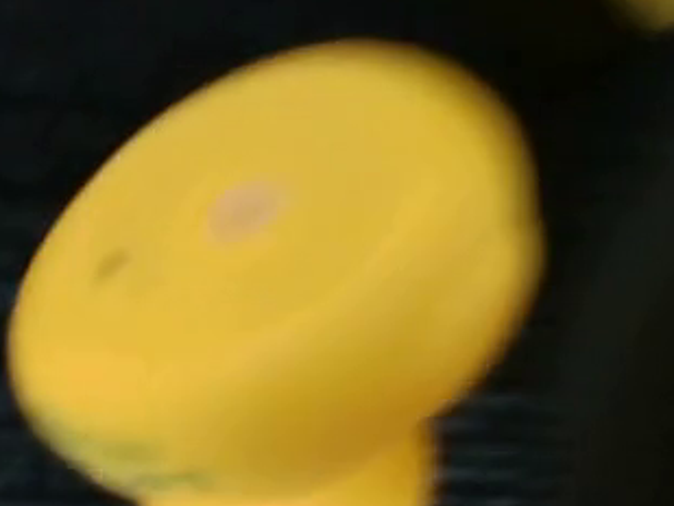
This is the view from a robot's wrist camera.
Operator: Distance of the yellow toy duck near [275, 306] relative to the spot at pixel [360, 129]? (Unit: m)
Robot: Just about 0.020 m.
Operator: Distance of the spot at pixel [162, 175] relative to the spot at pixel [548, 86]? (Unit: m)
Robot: Just about 0.047 m.
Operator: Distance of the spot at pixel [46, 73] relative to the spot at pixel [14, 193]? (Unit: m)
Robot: Just about 0.013 m.
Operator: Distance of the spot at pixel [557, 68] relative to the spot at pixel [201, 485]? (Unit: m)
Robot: Just about 0.063 m.
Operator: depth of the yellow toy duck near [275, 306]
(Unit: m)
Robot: I'd say 0.123 m.
